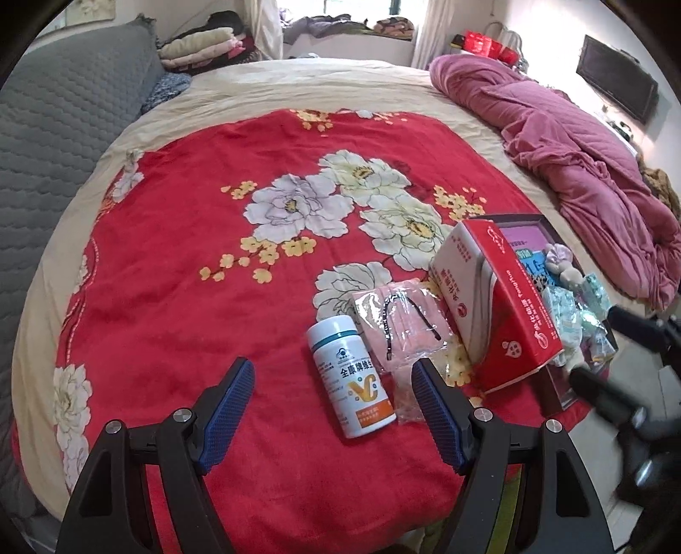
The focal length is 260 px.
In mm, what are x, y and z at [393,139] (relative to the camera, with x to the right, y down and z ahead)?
(130, -343, 511)

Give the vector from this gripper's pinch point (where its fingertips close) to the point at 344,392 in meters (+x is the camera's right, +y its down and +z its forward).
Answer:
(0.008, 0.050, 0.078)

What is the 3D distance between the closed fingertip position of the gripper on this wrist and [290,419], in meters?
0.13

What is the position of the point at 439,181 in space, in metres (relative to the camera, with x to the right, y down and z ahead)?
(0.197, -0.210, 0.443)

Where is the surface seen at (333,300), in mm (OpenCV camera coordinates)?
(-3, 10, 290)

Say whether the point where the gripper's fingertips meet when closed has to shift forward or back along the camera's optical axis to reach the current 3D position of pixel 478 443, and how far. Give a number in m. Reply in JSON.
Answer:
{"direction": "back", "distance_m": 0.067}

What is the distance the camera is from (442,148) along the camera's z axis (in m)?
0.52

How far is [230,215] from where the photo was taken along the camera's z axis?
1.178 ft

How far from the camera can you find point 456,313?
0.28m

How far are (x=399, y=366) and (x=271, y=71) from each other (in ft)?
4.54

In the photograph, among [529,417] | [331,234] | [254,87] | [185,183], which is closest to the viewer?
[529,417]

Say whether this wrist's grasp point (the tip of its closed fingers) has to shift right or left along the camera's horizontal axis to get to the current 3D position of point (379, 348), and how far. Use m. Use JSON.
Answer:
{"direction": "right", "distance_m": 0.044}

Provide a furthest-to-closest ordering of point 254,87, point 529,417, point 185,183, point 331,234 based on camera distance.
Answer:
point 254,87
point 185,183
point 331,234
point 529,417

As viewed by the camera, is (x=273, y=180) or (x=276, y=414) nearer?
(x=276, y=414)

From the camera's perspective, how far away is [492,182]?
18.29 inches

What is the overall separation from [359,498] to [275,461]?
84 mm

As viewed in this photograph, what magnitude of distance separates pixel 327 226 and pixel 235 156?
0.27m

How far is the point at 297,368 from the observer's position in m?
0.25

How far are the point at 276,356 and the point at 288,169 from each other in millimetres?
327

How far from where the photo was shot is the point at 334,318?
23.9 centimetres

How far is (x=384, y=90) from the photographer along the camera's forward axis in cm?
77.9

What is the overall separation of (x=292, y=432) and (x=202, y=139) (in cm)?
57.7

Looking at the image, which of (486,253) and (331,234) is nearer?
(486,253)

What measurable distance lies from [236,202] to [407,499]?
1.453 feet

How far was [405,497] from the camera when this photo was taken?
0.589 feet

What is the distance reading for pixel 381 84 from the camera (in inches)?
32.87

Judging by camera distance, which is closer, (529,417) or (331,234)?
(529,417)
